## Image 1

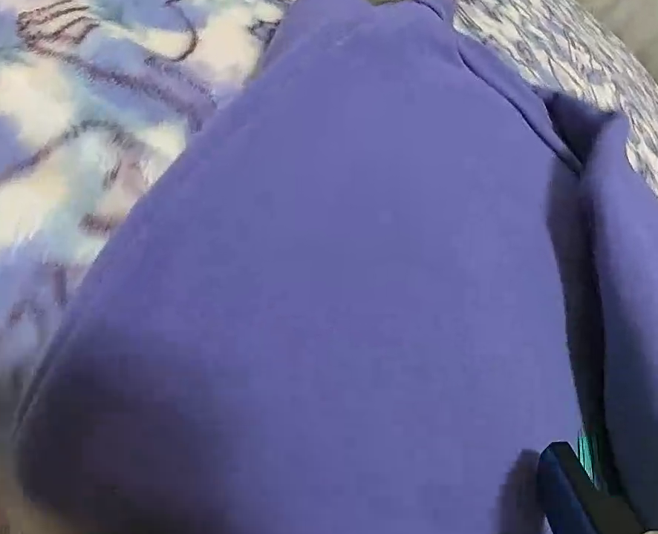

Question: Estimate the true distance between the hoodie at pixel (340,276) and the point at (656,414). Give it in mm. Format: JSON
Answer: {"result_mm": 113}

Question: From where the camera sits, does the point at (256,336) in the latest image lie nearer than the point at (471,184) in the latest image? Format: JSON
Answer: {"result": true}

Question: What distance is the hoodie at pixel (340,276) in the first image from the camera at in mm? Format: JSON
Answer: {"result_mm": 115}

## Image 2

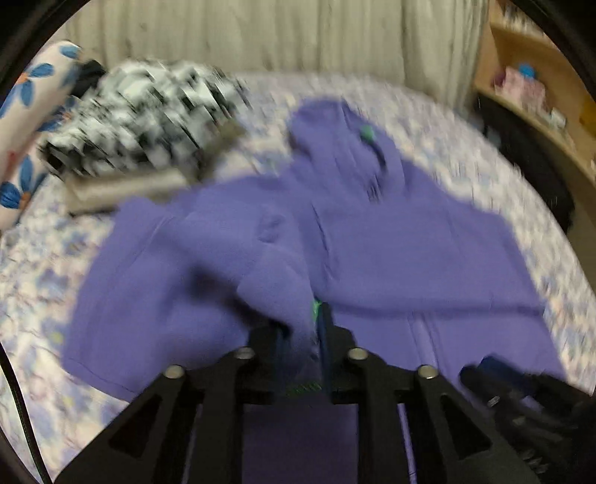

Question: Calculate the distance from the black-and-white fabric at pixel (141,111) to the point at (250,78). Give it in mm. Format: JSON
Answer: {"result_mm": 647}

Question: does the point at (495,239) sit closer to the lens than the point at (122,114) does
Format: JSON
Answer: {"result": false}

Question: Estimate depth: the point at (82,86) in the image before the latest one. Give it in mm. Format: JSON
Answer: {"result_mm": 129}

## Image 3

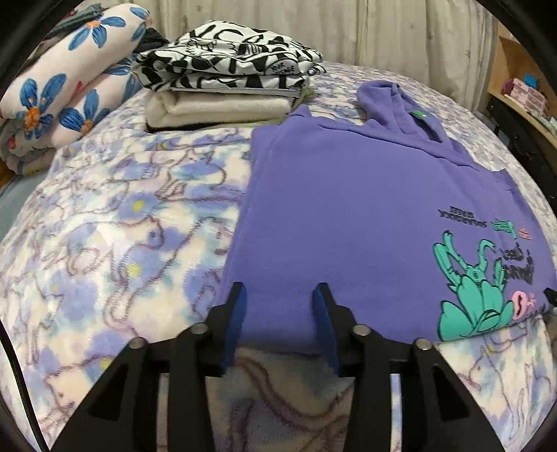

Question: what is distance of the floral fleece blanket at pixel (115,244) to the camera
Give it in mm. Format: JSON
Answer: {"result_mm": 152}

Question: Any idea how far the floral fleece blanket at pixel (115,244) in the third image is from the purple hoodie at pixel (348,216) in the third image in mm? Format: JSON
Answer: {"result_mm": 196}

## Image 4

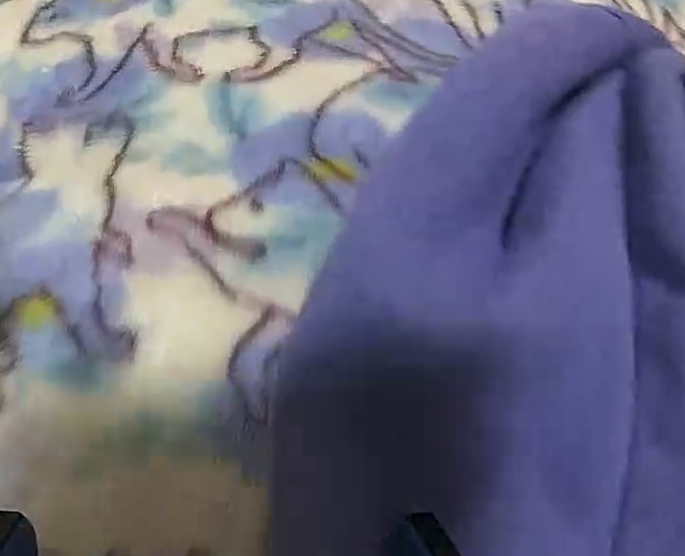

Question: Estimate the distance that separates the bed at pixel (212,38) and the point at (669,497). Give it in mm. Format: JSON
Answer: {"result_mm": 195}

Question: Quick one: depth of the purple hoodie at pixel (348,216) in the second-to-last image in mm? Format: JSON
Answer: {"result_mm": 145}

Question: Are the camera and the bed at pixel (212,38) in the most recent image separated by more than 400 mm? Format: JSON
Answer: {"result": false}

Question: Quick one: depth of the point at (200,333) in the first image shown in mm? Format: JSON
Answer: {"result_mm": 92}

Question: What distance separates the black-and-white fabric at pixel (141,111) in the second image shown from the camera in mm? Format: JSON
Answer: {"result_mm": 215}

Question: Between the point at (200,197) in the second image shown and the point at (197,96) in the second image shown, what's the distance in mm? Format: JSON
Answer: {"result_mm": 151}

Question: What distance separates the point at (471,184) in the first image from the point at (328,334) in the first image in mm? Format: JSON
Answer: {"result_mm": 86}

